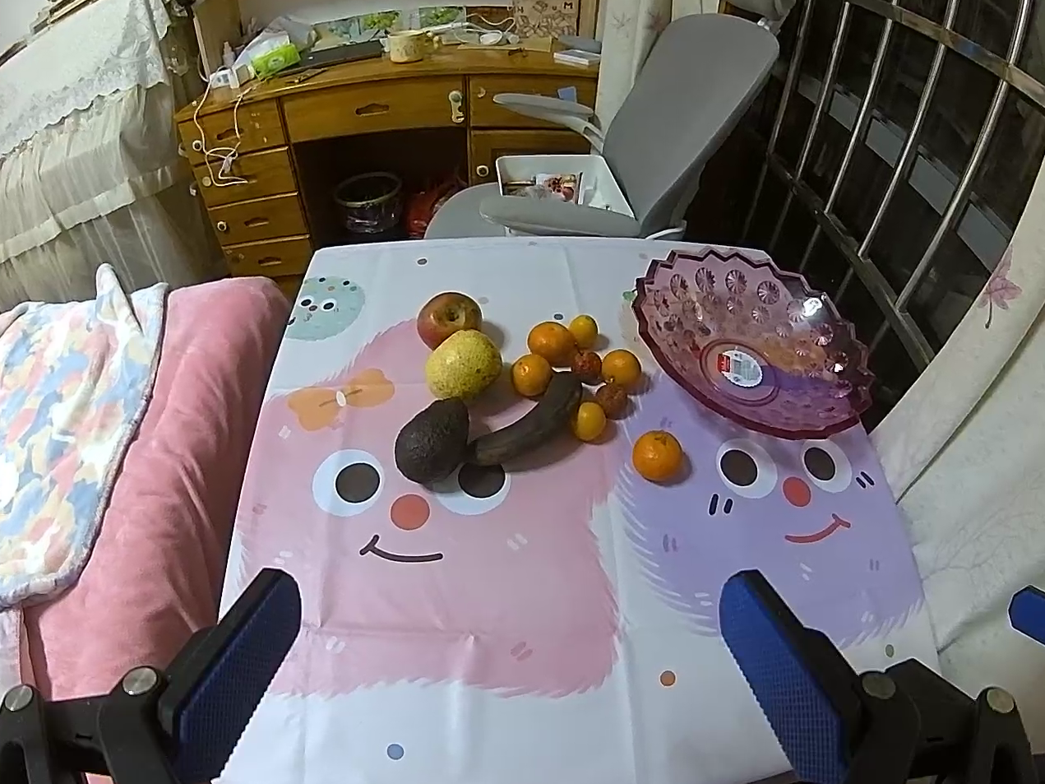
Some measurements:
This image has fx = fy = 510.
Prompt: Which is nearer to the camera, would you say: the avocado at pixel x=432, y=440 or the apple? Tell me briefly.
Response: It looks like the avocado is nearer.

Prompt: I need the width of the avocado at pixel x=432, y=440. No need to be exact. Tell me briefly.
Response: It measures about 3 in.

